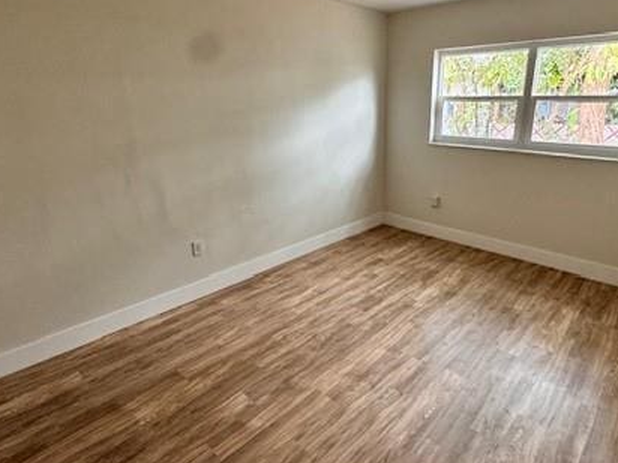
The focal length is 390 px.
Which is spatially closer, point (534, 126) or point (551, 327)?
point (551, 327)

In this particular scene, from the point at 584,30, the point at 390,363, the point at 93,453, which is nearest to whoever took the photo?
the point at 93,453

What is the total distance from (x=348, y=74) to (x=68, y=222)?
269cm

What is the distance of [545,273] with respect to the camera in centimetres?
317

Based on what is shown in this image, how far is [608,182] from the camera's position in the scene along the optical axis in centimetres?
280

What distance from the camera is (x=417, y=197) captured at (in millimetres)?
4197

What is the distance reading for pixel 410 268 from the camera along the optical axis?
3.39m

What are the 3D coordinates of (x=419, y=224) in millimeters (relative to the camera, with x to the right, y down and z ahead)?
(1256, -93, 4243)

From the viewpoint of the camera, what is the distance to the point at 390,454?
168 cm

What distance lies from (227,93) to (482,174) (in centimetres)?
242

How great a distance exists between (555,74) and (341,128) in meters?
1.91

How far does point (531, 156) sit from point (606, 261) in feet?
3.41

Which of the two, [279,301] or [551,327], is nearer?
[551,327]

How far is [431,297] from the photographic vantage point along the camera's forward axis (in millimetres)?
2908

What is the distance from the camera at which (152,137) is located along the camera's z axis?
262cm

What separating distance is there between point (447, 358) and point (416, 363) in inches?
7.7

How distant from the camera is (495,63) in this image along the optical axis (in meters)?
3.34

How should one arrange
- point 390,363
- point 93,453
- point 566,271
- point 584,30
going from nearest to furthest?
point 93,453, point 390,363, point 584,30, point 566,271

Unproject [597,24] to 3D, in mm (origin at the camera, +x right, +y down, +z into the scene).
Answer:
(2130, -1525, 2608)

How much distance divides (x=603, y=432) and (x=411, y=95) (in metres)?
3.29

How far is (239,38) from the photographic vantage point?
113 inches

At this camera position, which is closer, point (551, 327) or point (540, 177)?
point (551, 327)

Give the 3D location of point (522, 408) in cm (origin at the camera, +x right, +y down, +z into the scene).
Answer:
(107, 87, 187)
